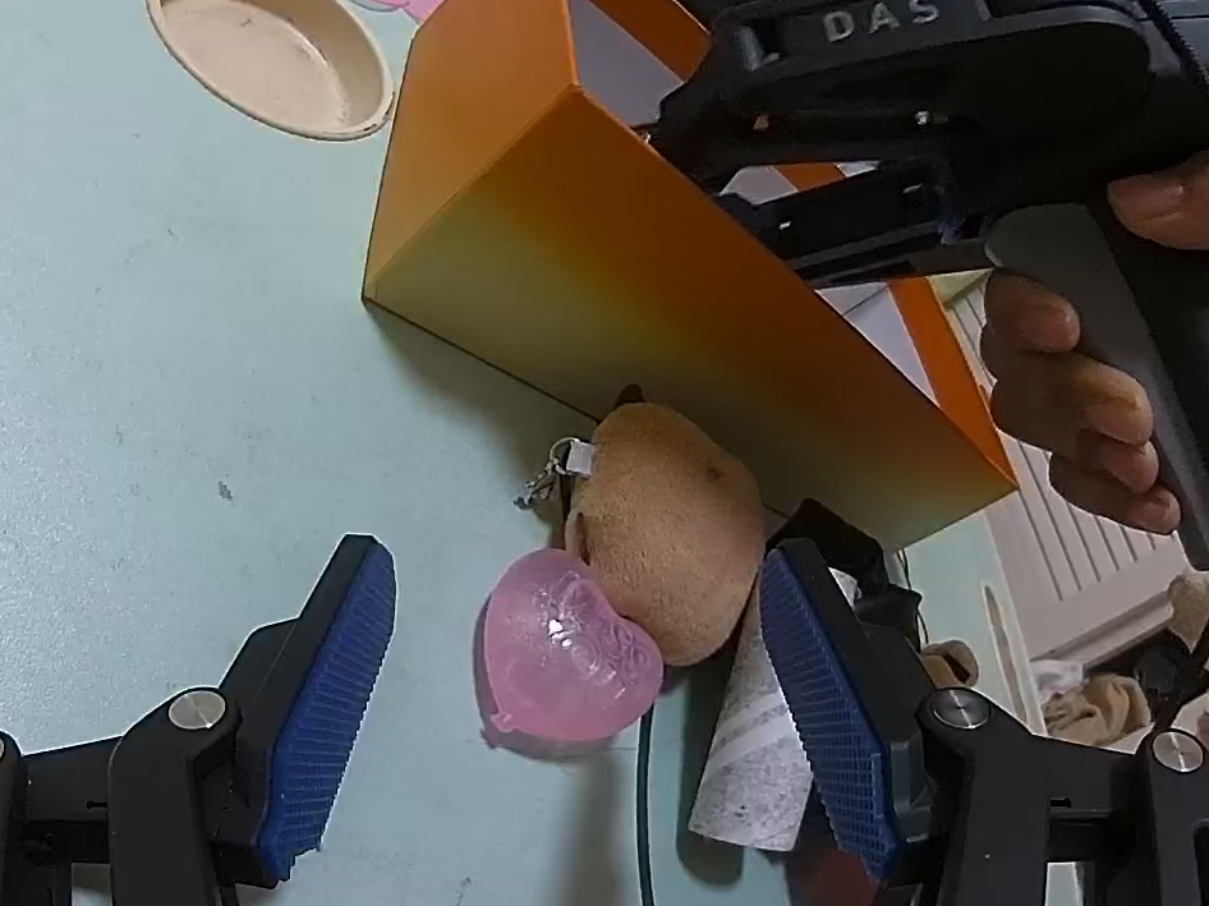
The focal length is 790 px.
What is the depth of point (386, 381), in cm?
16.2
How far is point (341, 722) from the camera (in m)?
0.091
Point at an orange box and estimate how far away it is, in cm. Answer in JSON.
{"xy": [529, 234], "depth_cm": 15.7}
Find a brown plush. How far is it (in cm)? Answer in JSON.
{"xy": [665, 516], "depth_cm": 16.3}
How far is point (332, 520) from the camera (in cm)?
13.3
